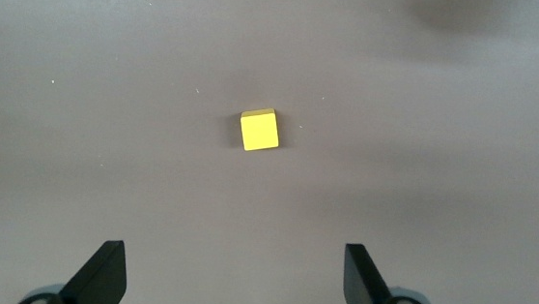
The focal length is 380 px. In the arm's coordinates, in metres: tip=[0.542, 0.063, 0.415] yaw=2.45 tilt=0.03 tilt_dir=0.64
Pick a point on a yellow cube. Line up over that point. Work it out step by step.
Yellow cube: pixel (259, 129)
Where the gripper would land: (254, 120)
Gap right in the image ≈ 0.007 m
Gap up in the image ≈ -0.013 m
Image right, in the arm's axes = (cos(yaw), sin(yaw)) = (cos(2.45), sin(2.45)) = (-0.770, 0.638)
Image up, in the arm's axes = (-sin(yaw), cos(yaw)) = (-0.638, -0.770)
Move = gap right · image right + gap up · image up = 0.007 · (-0.770, 0.638) + (-0.013) · (-0.638, -0.770) = (0.003, 0.014) m
New position = tip + move = (0.542, 0.063) + (0.003, 0.014) = (0.545, 0.077) m
Length of the move = √(0.003² + 0.014²) = 0.014 m
Lined up to begin with (within 0.02 m)? 0.014 < 0.02, so yes
